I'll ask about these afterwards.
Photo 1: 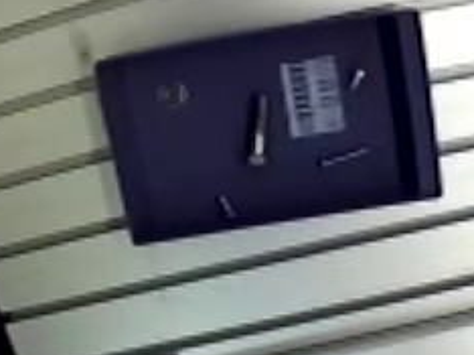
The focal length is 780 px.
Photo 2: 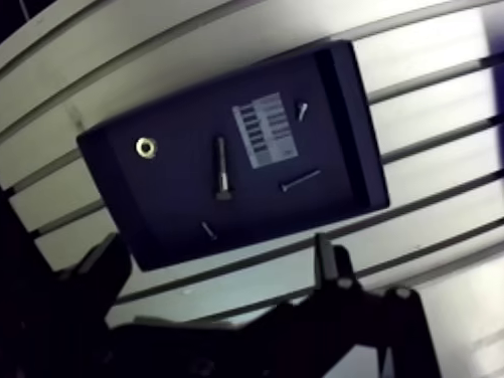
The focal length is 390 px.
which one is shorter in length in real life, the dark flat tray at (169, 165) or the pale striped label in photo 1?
pale striped label
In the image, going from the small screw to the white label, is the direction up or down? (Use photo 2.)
up
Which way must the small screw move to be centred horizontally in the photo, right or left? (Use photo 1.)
left
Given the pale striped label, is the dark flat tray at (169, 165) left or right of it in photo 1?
left
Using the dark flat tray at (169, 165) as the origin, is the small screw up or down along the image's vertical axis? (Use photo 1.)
up
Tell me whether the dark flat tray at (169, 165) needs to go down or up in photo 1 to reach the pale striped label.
up
